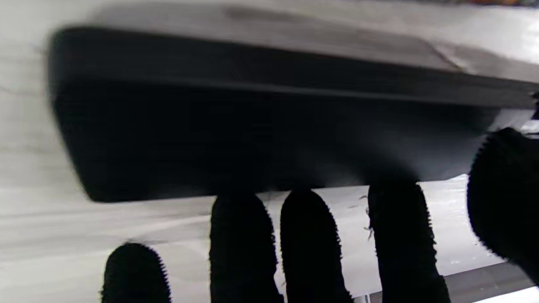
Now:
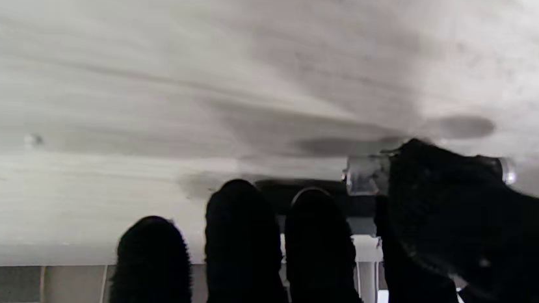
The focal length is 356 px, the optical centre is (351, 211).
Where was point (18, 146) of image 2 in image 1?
out of view
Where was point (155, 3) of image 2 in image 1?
out of view
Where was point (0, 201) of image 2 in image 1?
out of view
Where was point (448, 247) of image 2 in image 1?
on the gripper
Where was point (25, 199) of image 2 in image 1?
out of view
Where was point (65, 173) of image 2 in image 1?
out of view
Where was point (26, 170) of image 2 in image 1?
out of view
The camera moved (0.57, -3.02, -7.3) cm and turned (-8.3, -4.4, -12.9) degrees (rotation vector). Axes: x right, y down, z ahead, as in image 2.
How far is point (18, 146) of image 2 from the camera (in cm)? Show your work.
Same point in image 1: out of view, so can't triangulate
Depth by eye ~ 8.5 cm
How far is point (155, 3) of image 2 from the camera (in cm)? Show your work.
Same point in image 1: out of view, so can't triangulate
Depth by eye ~ 4.5 cm
